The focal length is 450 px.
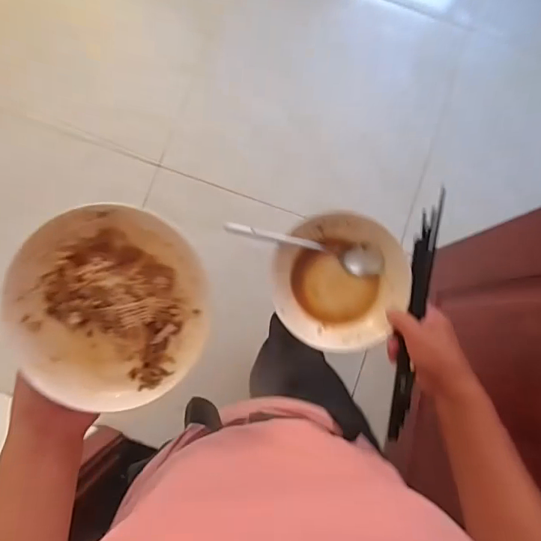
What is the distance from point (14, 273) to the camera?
382mm

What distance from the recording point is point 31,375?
38.5 centimetres

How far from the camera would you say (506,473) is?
424 mm

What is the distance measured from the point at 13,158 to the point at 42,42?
41.5 centimetres

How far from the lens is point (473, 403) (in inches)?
18.08

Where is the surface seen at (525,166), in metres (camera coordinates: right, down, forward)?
(0.881, -0.358, 1.570)

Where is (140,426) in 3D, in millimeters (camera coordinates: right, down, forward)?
(-408, 490, 1426)

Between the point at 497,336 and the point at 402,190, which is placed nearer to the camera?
the point at 497,336

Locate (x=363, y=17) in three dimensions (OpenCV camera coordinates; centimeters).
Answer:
(32.2, -88.1, 158.3)

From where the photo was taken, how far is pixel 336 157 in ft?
5.48

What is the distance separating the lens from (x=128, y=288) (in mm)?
386

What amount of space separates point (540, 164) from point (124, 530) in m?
1.71

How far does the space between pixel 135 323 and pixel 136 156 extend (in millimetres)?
1473

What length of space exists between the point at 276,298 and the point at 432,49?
1325mm

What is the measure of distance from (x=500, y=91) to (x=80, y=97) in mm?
1465

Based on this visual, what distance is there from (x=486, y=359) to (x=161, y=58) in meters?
1.53

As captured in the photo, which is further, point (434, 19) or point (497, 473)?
point (434, 19)

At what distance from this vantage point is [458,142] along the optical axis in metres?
1.61

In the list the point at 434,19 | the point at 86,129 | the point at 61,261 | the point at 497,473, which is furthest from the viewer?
the point at 86,129

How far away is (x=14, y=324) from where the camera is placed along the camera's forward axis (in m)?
0.39

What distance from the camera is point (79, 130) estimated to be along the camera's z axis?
5.388ft

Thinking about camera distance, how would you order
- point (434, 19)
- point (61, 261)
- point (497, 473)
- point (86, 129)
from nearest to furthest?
point (61, 261) < point (497, 473) < point (434, 19) < point (86, 129)

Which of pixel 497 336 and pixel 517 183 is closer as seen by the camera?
pixel 497 336
